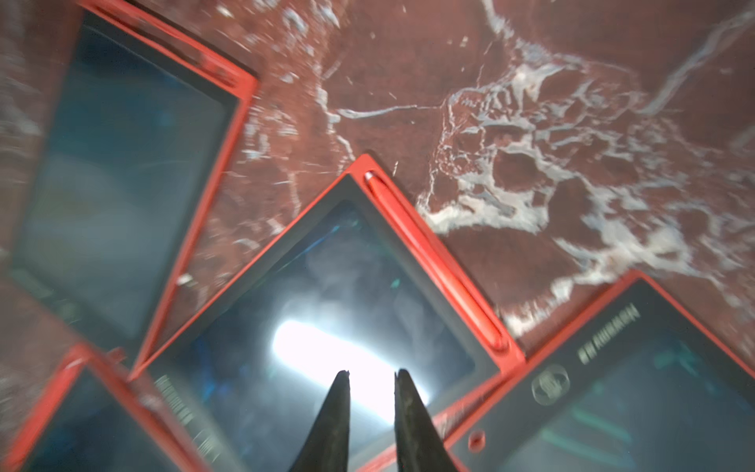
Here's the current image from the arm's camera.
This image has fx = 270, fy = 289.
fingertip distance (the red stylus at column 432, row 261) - 7.6 cm
